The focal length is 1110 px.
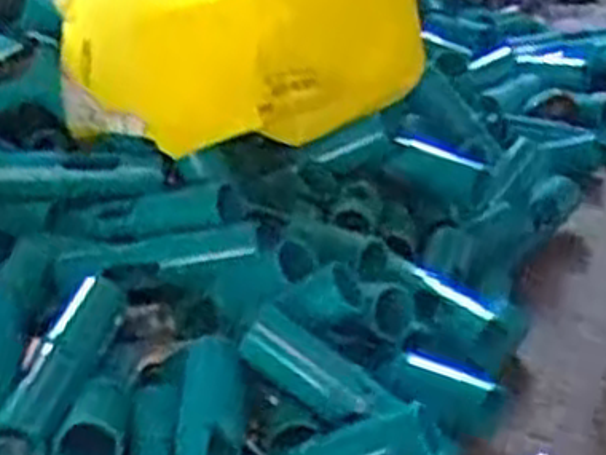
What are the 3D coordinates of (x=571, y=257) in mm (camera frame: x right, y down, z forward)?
(185, 21, 752)

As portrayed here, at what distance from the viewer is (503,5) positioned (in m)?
1.272

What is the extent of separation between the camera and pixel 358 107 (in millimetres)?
756

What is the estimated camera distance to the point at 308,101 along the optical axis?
71.9cm

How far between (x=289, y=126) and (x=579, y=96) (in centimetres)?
37.6

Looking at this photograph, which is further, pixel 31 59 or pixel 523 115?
pixel 523 115

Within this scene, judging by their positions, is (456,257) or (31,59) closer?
(456,257)

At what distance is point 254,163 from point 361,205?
7.8 centimetres

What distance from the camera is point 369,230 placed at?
66.9cm

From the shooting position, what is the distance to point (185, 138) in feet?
2.347

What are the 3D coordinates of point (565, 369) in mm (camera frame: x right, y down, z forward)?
(151, 82, 628)

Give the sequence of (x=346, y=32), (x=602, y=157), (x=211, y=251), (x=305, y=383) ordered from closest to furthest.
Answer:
(x=305, y=383) → (x=211, y=251) → (x=346, y=32) → (x=602, y=157)

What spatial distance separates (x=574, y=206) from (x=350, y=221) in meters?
0.197

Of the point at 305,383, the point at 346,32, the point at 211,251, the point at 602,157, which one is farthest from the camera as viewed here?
the point at 602,157

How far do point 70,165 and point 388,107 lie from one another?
216 millimetres

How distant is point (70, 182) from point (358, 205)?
7.29 inches

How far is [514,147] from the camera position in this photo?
0.817 metres

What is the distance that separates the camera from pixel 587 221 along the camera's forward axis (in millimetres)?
780

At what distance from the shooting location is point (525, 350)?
2.084 ft

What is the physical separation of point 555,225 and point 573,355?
14.6cm

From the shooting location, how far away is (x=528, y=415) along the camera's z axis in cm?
58.3

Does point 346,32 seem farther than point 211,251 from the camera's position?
Yes

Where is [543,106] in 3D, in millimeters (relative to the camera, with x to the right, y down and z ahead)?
(204, -103, 935)
